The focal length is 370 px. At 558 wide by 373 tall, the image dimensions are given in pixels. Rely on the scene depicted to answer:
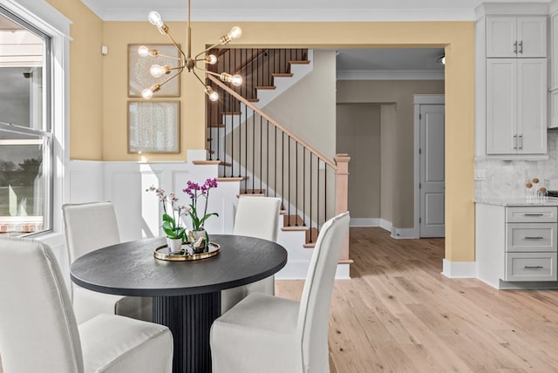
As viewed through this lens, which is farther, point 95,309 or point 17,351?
point 95,309

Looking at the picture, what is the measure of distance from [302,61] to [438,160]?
3.20 m

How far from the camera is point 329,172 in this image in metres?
5.43

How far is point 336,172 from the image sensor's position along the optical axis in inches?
157

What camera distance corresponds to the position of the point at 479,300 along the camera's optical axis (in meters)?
3.36

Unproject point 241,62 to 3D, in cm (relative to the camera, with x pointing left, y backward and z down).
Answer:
(58, -557, -190)

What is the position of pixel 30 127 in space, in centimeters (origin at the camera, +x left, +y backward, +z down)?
(202, -296, -48)

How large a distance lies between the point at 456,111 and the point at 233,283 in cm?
356

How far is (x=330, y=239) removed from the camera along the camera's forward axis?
159 centimetres

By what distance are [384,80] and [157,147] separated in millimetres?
4416

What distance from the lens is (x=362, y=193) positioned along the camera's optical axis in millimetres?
7879

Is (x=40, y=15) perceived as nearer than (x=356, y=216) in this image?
Yes

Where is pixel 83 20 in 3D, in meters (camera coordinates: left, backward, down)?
(1.91, -3.57, -1.62)

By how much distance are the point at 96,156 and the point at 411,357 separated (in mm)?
3505

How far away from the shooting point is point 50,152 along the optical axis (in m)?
3.18

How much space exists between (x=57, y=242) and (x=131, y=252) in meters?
1.55

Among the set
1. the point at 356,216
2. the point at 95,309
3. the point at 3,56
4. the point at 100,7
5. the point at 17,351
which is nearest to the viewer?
the point at 17,351

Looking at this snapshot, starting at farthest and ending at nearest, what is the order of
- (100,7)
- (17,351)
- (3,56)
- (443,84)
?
1. (443,84)
2. (100,7)
3. (3,56)
4. (17,351)

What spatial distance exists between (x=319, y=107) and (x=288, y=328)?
13.9ft

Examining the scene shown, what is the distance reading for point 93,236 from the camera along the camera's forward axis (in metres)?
2.46

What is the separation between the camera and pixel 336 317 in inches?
117

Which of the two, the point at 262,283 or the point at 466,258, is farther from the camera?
the point at 466,258

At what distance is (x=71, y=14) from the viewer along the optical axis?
337cm
